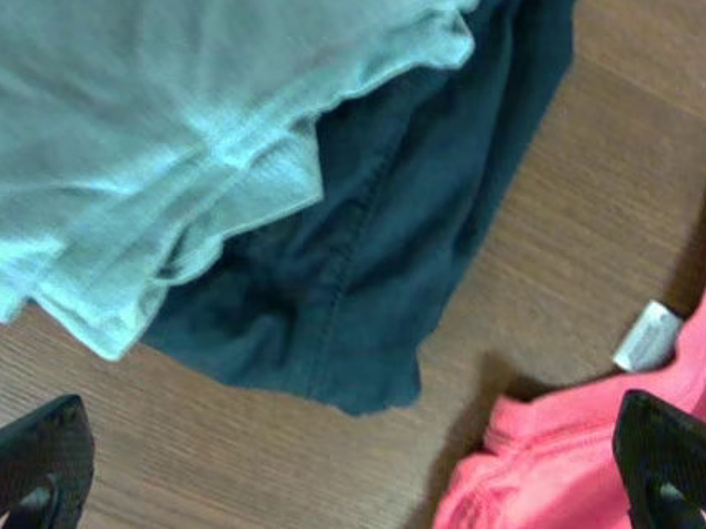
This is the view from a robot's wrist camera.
Prompt: To slide the white tag at x=646, y=348 toward the centre of the photo, which side of it should I push, left or right?
Options: left | right
Response: right

Prompt: If the arm reached for the image centre instead of the white tag at x=646, y=348, which way would it need to shift to reach the white tag at x=646, y=348, left or right?
Options: left | right
Response: right

Prompt: Which way should the gripper drift, left or right, to steer clear of the grey garment at x=84, y=79?
Options: left | right
Response: right

